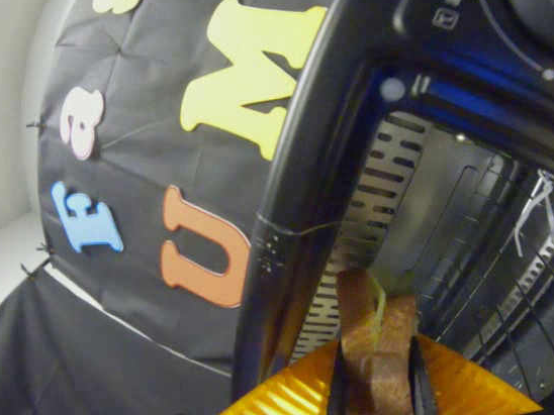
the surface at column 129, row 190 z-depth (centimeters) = 82
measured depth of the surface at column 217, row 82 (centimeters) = 65
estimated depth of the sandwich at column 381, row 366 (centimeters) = 10
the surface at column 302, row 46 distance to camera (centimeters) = 56
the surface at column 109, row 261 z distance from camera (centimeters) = 92
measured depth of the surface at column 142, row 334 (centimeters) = 93
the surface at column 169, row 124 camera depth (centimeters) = 73
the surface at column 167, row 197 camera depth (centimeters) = 78
